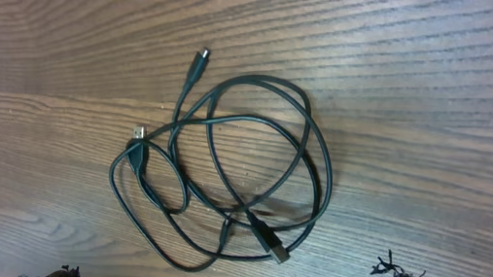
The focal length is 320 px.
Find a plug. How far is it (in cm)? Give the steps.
Location: (264, 234)
Endpoints: (248, 210), (284, 262)
Span in the image = sqrt((284 - 248)**2 + (262 - 210)**2) = 63 px
True span ~ 5.2 cm
Distance from the camera = focal length * true span / span in the image = 320 * 5.2 / 63 = 26.4 cm
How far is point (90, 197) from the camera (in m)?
0.37
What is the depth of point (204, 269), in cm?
32.5
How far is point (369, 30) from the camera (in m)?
0.21
